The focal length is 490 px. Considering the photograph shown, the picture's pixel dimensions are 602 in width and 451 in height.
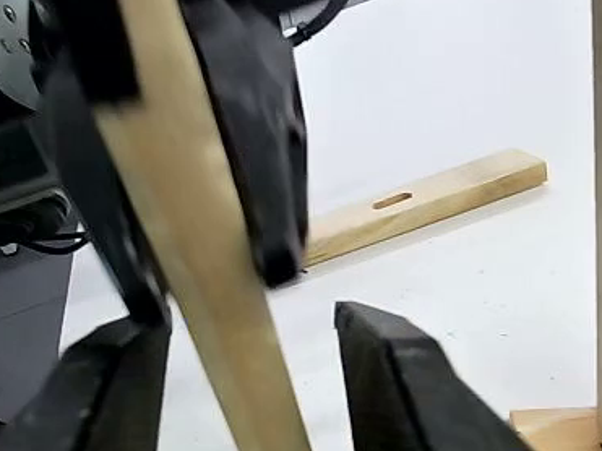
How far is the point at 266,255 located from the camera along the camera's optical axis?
7.9 cm

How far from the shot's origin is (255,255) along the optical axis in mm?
80

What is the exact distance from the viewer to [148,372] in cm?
8.1

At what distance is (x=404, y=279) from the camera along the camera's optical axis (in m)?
0.342

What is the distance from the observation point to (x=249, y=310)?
0.270 feet

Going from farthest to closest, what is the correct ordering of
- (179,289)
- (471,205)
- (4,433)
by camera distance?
(471,205) → (179,289) → (4,433)

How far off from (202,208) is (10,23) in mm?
200

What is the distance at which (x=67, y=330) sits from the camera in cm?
39.1

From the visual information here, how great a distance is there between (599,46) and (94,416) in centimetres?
14.6

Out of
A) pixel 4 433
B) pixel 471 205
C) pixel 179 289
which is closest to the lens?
pixel 4 433

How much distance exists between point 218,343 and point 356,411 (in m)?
0.027

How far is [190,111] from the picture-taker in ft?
0.231

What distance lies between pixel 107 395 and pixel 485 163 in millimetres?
378

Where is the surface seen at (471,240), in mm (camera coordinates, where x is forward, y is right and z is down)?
(357, 120, 12)

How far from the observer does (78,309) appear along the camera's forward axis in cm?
40.9

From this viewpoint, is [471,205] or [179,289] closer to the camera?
[179,289]

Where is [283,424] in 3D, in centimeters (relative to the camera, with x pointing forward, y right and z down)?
(9.2, -0.3, 3.8)

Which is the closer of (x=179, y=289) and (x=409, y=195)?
(x=179, y=289)

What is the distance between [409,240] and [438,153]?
0.398 ft

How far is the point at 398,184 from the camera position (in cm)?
43.6

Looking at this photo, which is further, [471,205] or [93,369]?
[471,205]

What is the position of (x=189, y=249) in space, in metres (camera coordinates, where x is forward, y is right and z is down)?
(0.075, -0.017, 0.004)
